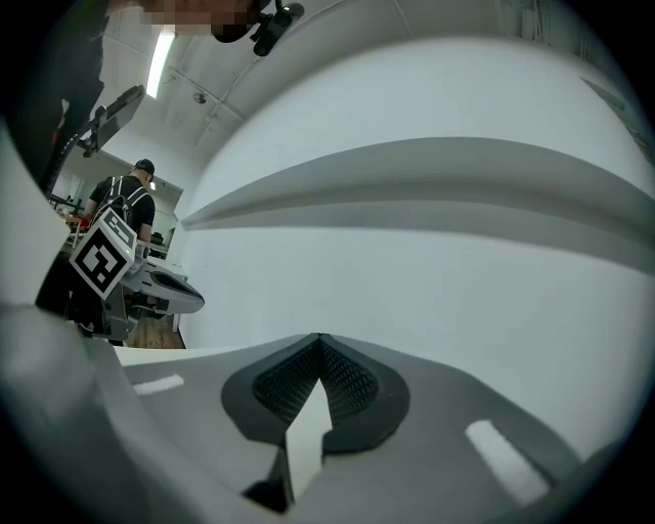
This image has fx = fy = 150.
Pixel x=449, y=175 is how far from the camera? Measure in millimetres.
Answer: Somewhere near 332 mm.
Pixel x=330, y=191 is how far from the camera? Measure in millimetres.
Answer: Somewhere near 599 mm.
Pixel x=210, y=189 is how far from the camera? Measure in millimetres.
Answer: Somewhere near 1209 mm.
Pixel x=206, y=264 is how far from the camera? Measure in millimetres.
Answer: Somewhere near 1188 mm.
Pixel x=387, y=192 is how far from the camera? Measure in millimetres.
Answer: Somewhere near 469 mm.
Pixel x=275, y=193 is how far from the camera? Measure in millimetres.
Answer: Somewhere near 726 mm.
